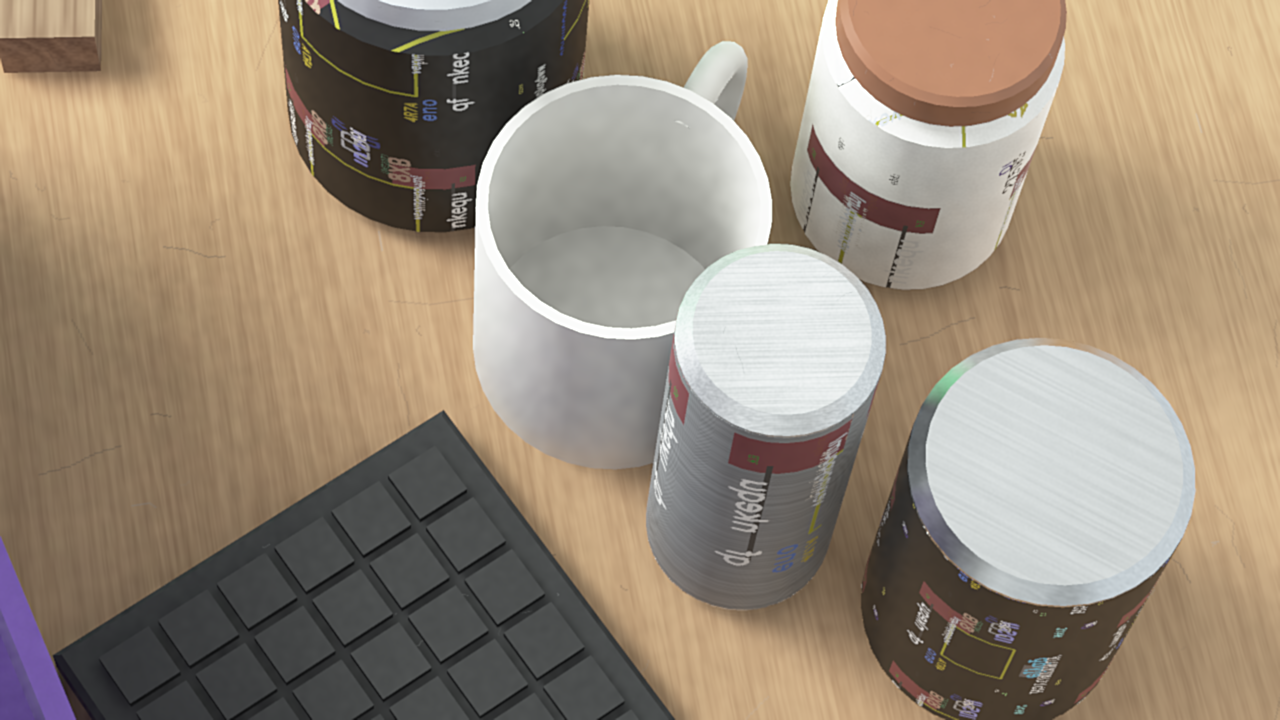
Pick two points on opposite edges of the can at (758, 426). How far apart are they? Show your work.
Real size ≈ 5.1 cm
Edge pixels: (663, 405), (857, 449)
Size in the image = √((857 - 663)² + (449 - 405)²) = 199 px
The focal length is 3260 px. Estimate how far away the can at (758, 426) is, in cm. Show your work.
Depth = focal length × real size / size in the image = 3260 × 5.1 / 199 = 83.5 cm
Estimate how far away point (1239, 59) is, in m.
1.008
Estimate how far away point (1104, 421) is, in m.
0.834
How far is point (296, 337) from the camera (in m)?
0.951
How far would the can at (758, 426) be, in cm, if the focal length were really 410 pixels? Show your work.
Depth = focal length × real size / size in the image = 410 × 5.1 / 199 = 10.5 cm
